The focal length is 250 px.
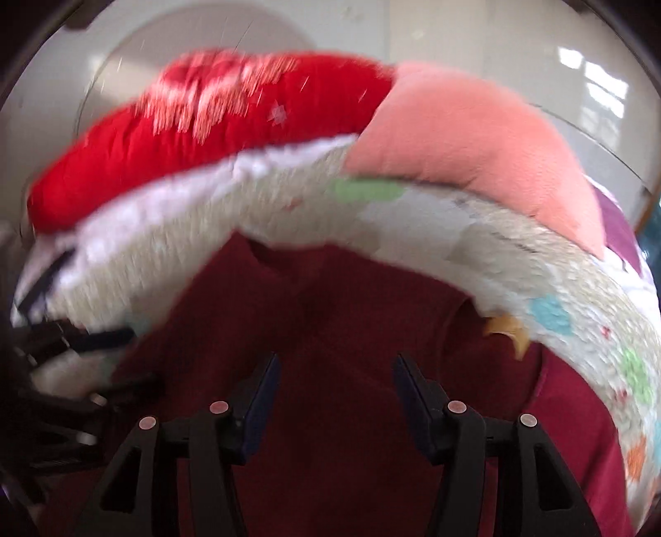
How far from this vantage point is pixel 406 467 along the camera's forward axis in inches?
4.33

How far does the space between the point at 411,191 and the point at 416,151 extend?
5.7cm

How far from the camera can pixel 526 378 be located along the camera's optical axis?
5.38 inches

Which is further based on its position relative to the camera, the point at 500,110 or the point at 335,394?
the point at 500,110

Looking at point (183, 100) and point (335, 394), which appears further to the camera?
point (183, 100)

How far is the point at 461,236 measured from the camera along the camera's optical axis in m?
0.250

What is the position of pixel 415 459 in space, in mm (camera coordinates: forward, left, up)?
(112, -45, -89)

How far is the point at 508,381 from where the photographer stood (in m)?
0.134

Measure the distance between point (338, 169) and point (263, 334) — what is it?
11.62 inches

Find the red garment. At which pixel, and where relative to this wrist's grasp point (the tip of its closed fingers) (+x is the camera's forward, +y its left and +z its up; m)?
(330,297), offset (0.055, 0.002, 0.034)

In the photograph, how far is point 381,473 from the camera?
0.110m

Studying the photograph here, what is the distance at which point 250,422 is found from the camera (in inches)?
2.83

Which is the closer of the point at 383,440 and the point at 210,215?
the point at 383,440

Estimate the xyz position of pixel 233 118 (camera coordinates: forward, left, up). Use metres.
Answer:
(0.325, 0.161, 0.289)

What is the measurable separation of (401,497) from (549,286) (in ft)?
0.838

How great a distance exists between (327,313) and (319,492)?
11.6 centimetres

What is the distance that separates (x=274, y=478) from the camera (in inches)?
4.25

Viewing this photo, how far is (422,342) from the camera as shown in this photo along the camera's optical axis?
0.161 m
